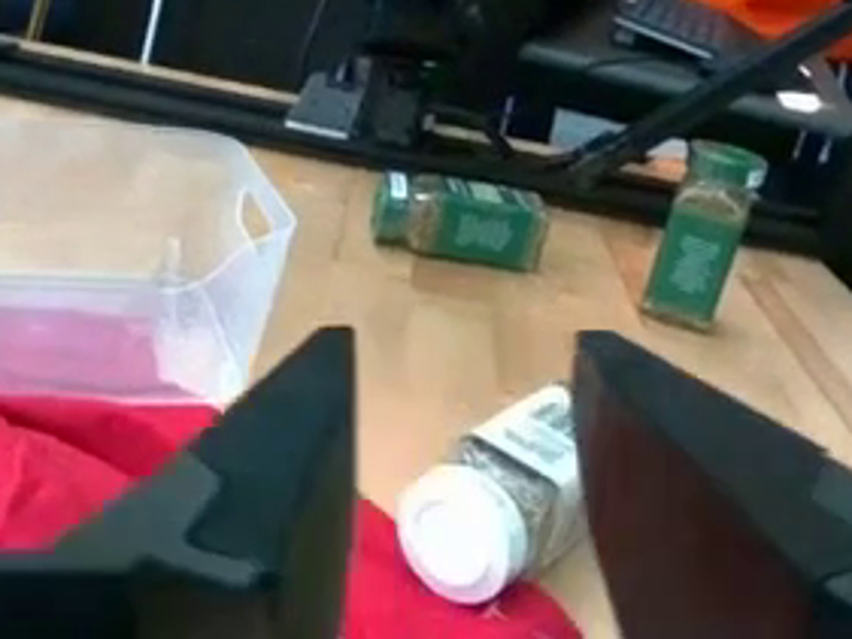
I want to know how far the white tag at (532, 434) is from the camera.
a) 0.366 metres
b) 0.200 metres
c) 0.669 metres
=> a) 0.366 metres
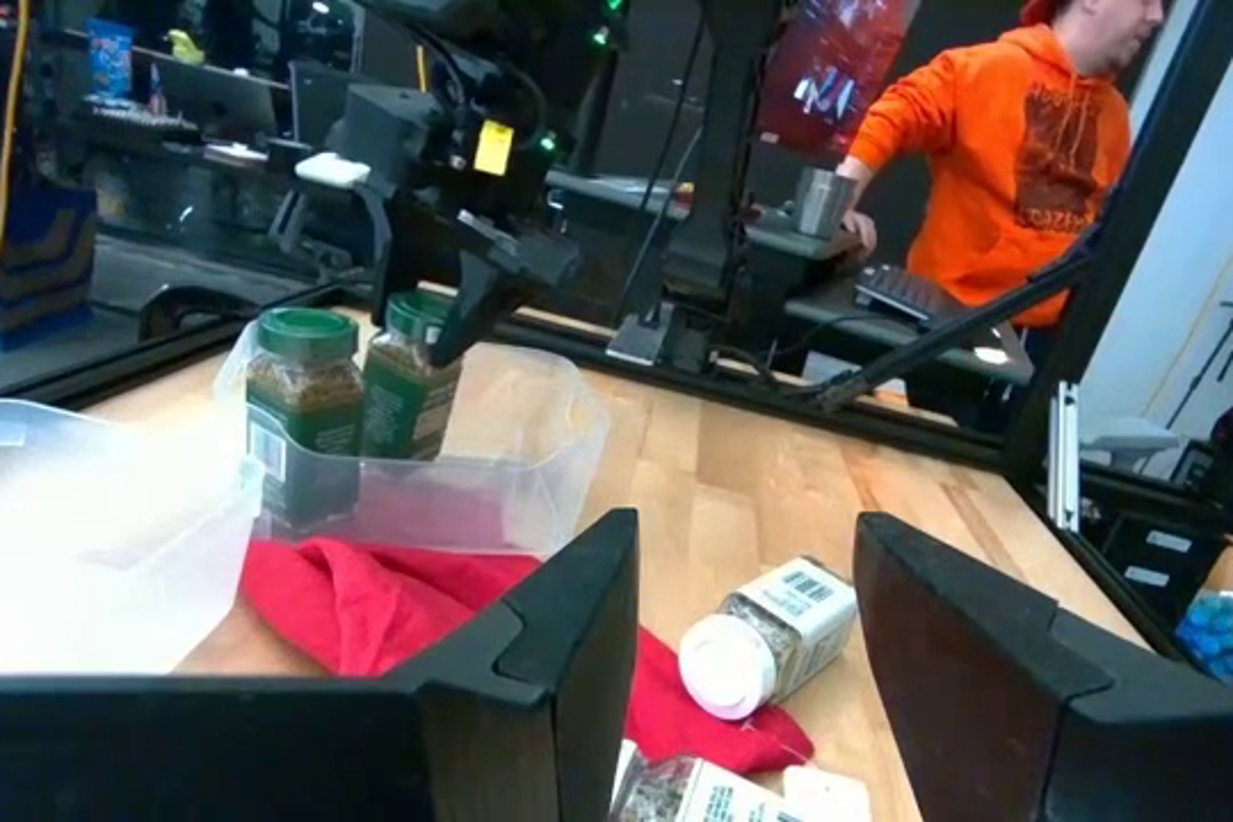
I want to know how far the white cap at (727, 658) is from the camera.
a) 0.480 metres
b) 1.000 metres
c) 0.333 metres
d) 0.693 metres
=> c) 0.333 metres
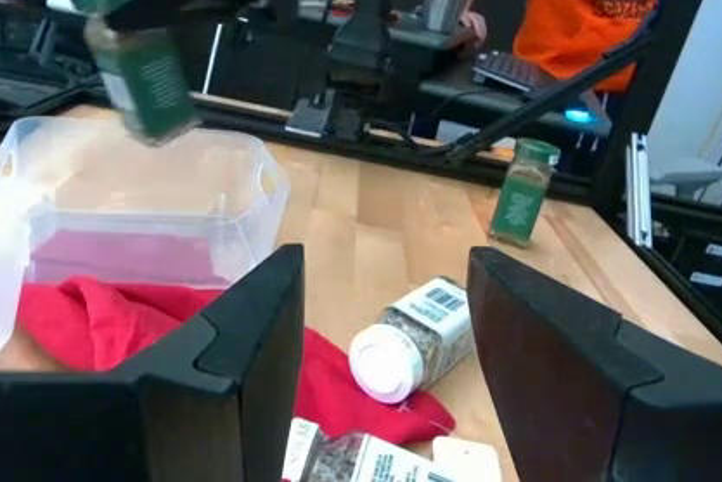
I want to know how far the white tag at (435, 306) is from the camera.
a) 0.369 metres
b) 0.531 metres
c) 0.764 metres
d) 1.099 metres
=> a) 0.369 metres
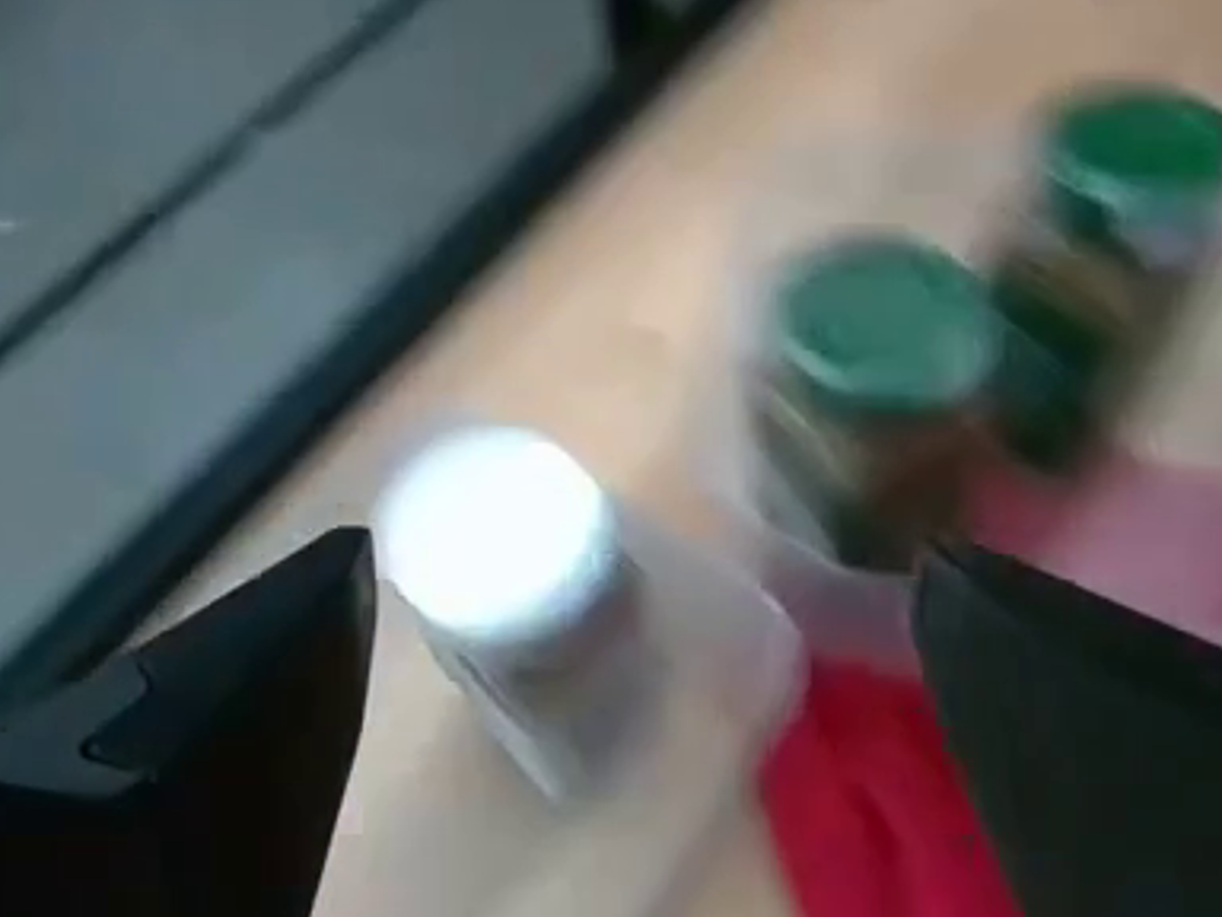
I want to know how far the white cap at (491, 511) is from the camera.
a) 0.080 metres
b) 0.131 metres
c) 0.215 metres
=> c) 0.215 metres
